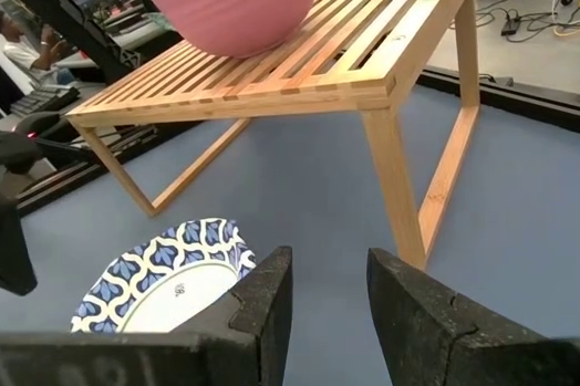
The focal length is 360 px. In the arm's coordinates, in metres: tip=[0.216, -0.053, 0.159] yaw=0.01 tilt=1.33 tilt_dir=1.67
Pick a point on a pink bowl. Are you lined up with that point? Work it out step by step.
Pink bowl: at (232, 28)
Where the gripper would land if it went straight down: below the image
Error right in the image ≈ -0.051 m
Error up in the image ≈ 0.229 m
Image right, in the arm's axes = (cos(yaw), sin(yaw)) = (cos(0.01), sin(0.01)) = (1.000, 0.010)
Image up, in the arm's axes = (-sin(yaw), cos(yaw)) = (-0.010, 1.000)
Move = error right × image right + error up × image up = -0.051 × (1.000, 0.010) + 0.229 × (-0.010, 1.000) = (-0.053, 0.228) m
Target = tip + move = (0.216, -0.053) + (-0.053, 0.228) = (0.163, 0.175) m
Distance to move = √((-0.053)² + 0.228²) = 0.234 m
Lined up (within 0.02 m)? 0.234 ≥ 0.02, so no
